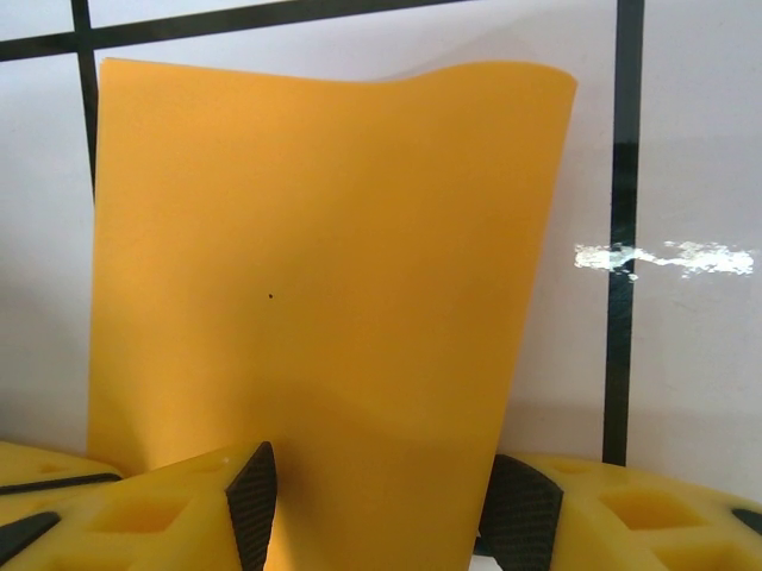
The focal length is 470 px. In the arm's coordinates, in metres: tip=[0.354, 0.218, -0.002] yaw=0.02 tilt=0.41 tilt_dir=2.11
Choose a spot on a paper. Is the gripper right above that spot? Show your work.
Paper: pixel (323, 274)
Where the gripper would land: (390, 463)
Offset right in the image ~ -0.011 m
Offset up in the image ~ 0.039 m
Image right, in the arm's axes = (cos(yaw), sin(yaw)) = (cos(0.02), sin(0.02)) = (1.000, 0.020)
Image up, in the arm's axes = (-sin(yaw), cos(yaw)) = (-0.020, 1.000)
Move = offset right * image right + offset up * image up = -0.011 * (1.000, 0.020) + 0.039 * (-0.020, 1.000) = (-0.012, 0.039) m
Target = tip + move = (0.354, 0.218) + (-0.012, 0.039) = (0.342, 0.257) m
Distance to move = sqrt((-0.012)**2 + 0.039**2) = 0.041 m
Lined up (within 0.02 m)? 0.041 >= 0.02, so no
